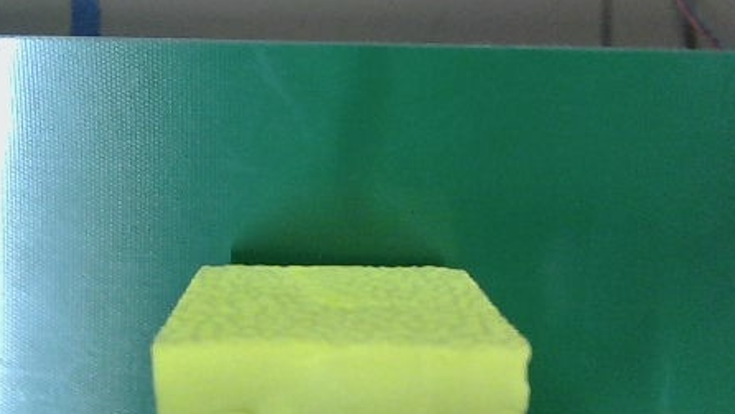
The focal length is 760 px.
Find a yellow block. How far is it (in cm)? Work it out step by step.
Pixel: (343, 404)
Opposite edges: (157, 409), (526, 409)
Apparent span = 526 - 157 = 369 px
Real span: about 6.1 cm
Depth = focal length * real span / apparent span = 760 * 6.1 / 369 = 12.6 cm
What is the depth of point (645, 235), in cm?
17.4
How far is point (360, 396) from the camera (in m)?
0.125
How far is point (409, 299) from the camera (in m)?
0.152
